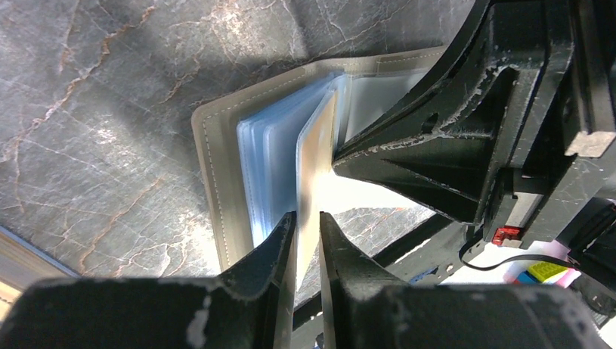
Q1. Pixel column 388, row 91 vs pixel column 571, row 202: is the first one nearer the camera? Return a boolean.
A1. false

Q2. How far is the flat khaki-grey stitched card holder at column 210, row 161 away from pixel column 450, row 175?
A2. 0.112m

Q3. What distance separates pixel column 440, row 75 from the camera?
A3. 0.127m or so.

